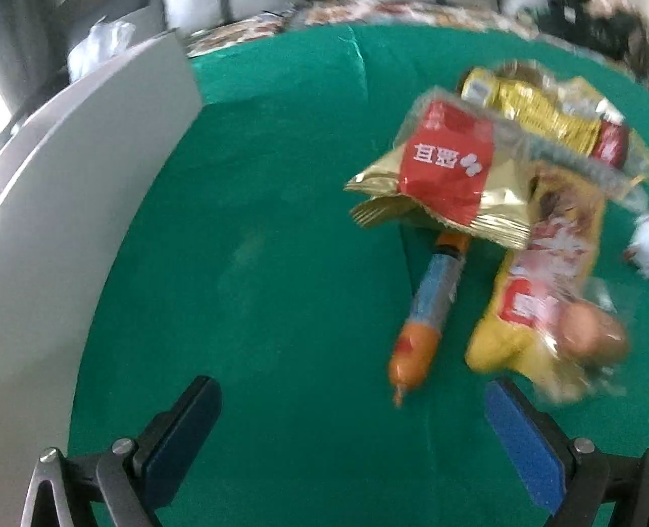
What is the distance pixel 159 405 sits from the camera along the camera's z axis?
0.406ft

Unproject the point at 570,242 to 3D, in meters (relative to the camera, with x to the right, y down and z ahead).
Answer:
(0.121, -0.014, 0.118)

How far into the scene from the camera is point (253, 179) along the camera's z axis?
19.4cm

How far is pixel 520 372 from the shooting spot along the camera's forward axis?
0.110m

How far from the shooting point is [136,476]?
52mm

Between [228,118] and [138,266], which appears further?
[228,118]

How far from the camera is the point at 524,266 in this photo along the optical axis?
0.118 meters

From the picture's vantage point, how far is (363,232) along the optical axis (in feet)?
0.524

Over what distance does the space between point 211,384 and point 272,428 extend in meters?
0.038

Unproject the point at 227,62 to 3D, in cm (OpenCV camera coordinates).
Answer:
(-13.8, -27.9, 34.9)

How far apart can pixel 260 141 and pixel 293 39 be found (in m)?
0.285

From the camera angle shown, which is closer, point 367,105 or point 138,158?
point 138,158

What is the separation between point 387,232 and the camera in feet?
0.517

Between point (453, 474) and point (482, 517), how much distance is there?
0.025 meters

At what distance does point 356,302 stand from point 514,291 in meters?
0.072

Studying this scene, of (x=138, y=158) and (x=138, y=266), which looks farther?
(x=138, y=158)

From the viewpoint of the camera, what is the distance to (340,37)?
0.354 m

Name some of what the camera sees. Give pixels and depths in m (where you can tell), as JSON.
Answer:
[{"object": "green cloth", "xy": [271, 245], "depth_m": 0.163}, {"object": "yellow-gold packet", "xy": [549, 113], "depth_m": 0.179}, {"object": "white open box", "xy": [44, 245]}, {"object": "long yellow packet", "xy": [539, 285], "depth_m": 0.109}]
